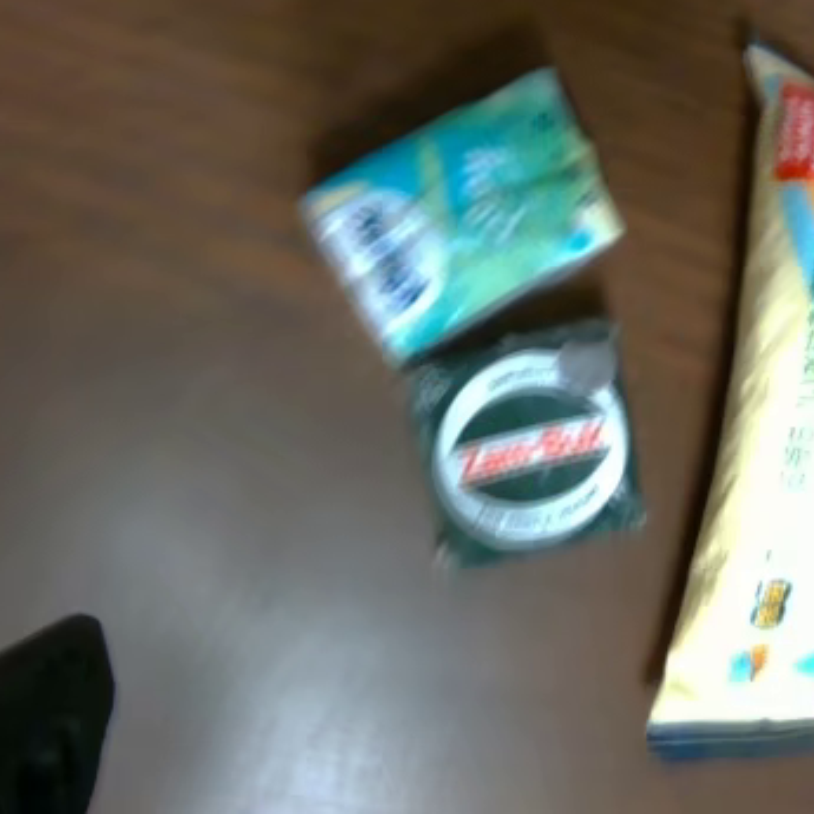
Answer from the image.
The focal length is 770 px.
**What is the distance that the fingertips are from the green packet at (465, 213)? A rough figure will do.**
The gap is 0.13 m.

